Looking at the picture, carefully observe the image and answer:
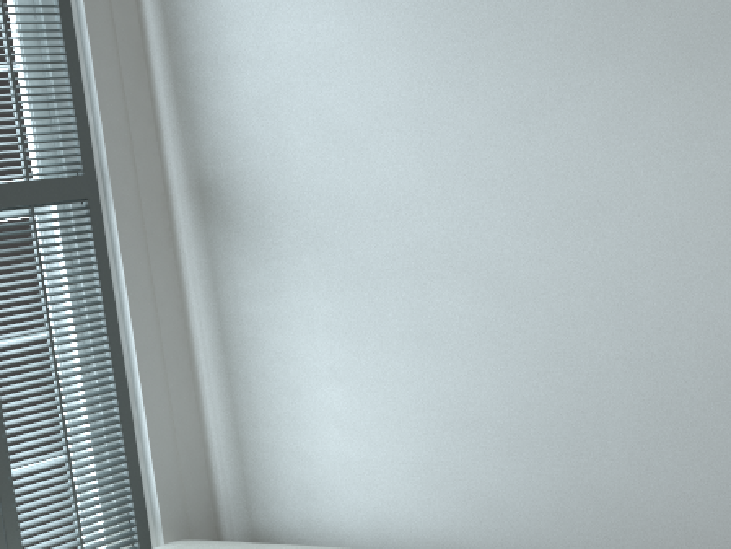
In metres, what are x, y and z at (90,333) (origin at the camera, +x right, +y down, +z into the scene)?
(-0.70, 0.15, 3.63)

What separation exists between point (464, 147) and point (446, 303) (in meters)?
0.36

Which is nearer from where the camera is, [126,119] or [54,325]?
[54,325]

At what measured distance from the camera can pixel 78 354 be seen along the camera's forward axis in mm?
3544

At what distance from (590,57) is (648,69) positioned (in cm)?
13

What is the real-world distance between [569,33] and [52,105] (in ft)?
4.49

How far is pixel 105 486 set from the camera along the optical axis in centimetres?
365

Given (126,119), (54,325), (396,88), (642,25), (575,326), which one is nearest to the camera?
(642,25)

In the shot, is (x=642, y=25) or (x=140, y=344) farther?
(x=140, y=344)

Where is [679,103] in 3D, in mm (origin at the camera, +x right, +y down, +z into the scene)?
(611, -335, 2855)

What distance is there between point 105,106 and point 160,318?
571 millimetres

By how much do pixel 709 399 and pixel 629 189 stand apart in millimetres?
440

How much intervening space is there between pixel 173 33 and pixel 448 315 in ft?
3.57

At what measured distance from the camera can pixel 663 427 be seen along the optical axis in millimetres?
2977

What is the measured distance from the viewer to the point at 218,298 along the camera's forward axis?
373cm

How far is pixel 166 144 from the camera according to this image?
3.78 meters

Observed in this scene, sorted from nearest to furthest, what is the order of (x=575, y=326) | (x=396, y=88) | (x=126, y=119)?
(x=575, y=326), (x=396, y=88), (x=126, y=119)

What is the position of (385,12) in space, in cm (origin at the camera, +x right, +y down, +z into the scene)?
(4, -60, 328)

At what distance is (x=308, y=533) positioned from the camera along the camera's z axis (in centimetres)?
364

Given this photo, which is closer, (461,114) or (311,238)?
(461,114)

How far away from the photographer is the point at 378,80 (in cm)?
331

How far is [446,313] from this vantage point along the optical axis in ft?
10.8

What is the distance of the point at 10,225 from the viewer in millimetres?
3400
